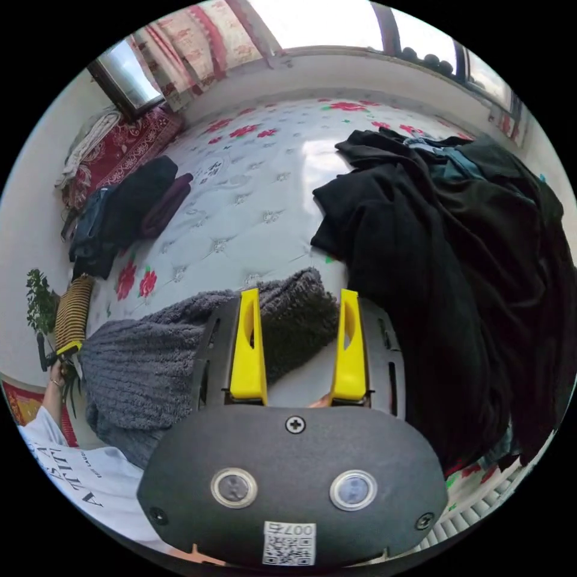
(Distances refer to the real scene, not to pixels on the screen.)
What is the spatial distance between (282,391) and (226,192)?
0.61m

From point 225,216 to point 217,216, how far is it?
31 mm

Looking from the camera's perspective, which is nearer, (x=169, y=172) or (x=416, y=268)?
(x=416, y=268)

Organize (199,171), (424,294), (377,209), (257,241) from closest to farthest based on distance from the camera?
(424,294) → (377,209) → (257,241) → (199,171)

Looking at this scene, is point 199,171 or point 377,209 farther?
point 199,171

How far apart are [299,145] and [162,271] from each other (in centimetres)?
69.1

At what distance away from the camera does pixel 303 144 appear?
0.51m

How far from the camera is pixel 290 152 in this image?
0.51 meters

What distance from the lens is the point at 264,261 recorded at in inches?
15.52

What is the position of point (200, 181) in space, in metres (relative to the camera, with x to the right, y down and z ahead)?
(-0.367, -0.479, 0.576)

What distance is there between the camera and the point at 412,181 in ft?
0.83

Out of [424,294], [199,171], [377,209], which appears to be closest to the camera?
[424,294]

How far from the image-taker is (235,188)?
1.641 ft

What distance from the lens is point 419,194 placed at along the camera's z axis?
23.8 centimetres

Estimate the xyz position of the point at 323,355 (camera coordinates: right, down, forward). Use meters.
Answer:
(0.069, 0.115, 0.298)

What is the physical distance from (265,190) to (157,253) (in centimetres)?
44.7

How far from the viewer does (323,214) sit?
392 millimetres

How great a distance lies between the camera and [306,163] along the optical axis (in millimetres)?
469

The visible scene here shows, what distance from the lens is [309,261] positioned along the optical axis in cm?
37.0

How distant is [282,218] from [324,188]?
0.14 metres

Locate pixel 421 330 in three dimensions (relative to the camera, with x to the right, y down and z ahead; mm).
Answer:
(182, 49, 181)

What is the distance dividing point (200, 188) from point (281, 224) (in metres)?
0.44

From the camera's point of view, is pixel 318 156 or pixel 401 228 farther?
pixel 318 156
